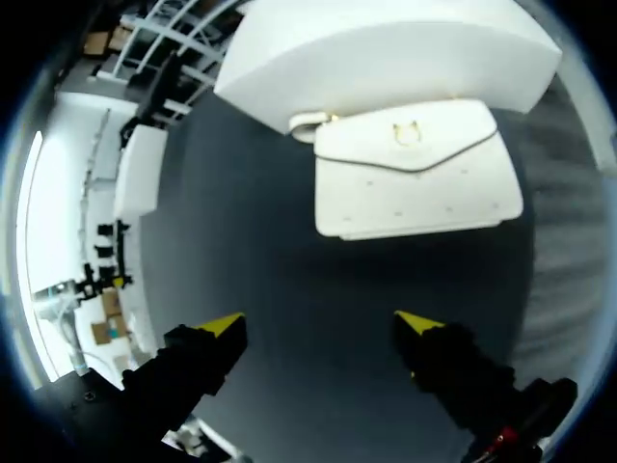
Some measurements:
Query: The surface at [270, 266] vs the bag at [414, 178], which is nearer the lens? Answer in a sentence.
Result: Checking the surface at [270, 266] against the bag at [414, 178], the one with less depth is the bag at [414, 178].
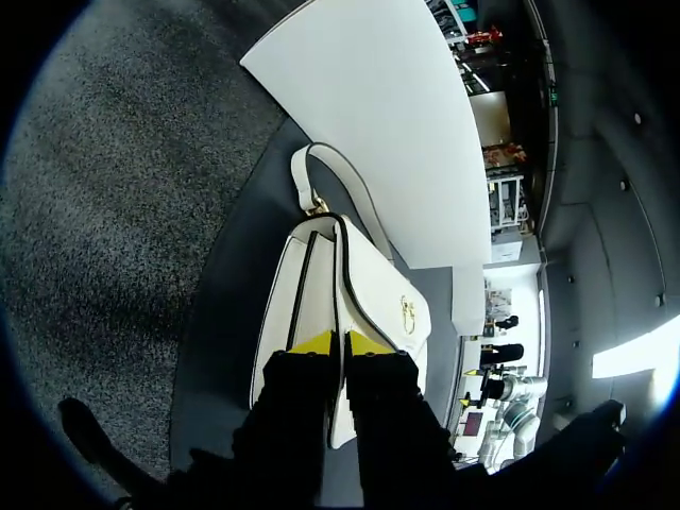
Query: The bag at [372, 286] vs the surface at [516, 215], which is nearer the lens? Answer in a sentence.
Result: Checking the bag at [372, 286] against the surface at [516, 215], the one with less depth is the bag at [372, 286].
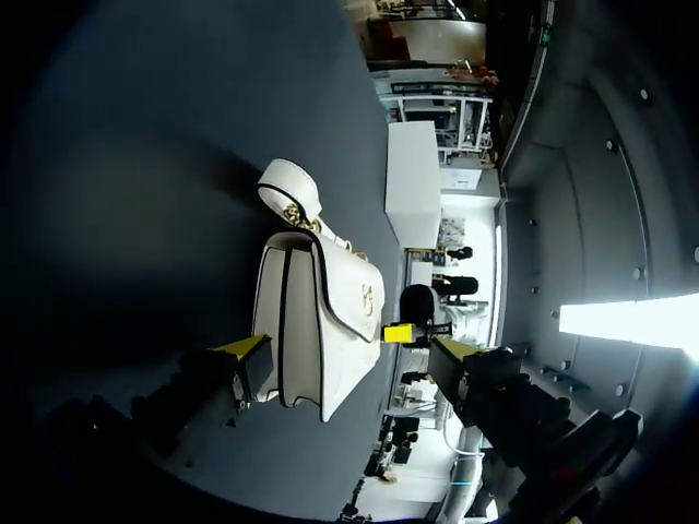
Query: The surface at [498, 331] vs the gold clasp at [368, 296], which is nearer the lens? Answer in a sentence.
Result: Checking the surface at [498, 331] against the gold clasp at [368, 296], the one with less depth is the gold clasp at [368, 296].
